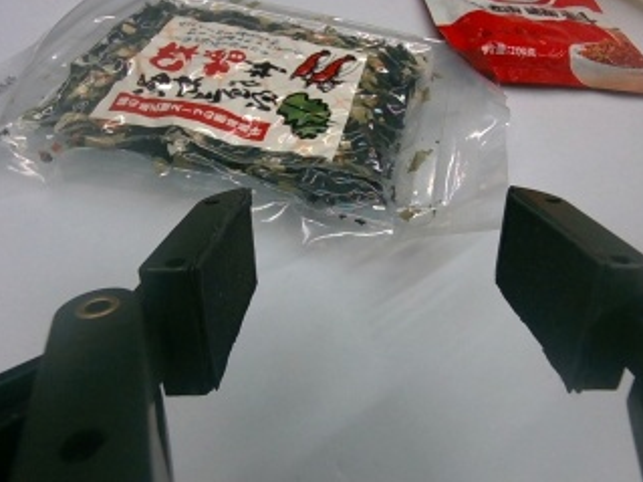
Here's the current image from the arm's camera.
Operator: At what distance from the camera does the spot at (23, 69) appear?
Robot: 9.9 in
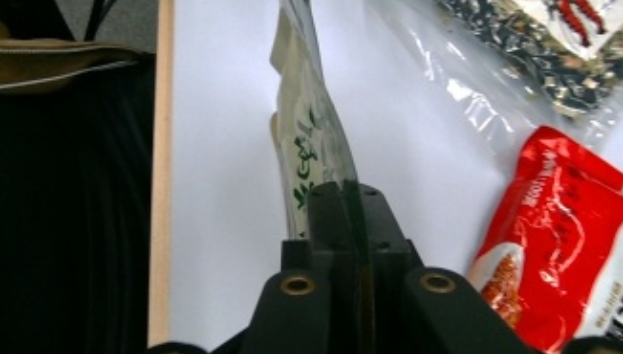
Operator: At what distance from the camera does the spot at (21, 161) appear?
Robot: 10.7 in
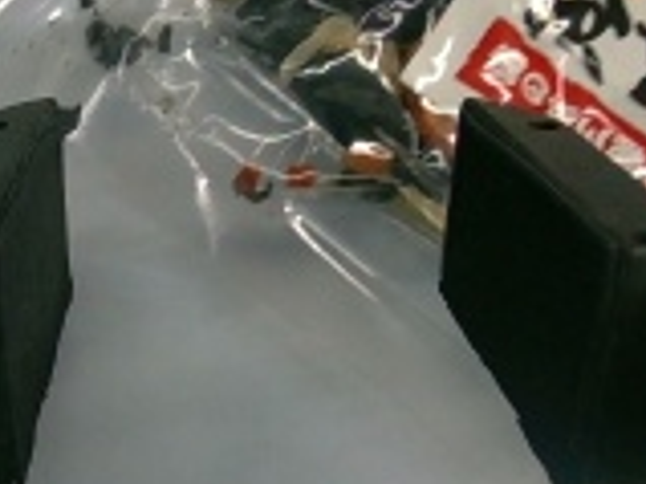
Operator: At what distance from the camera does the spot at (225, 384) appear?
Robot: 4.7 in
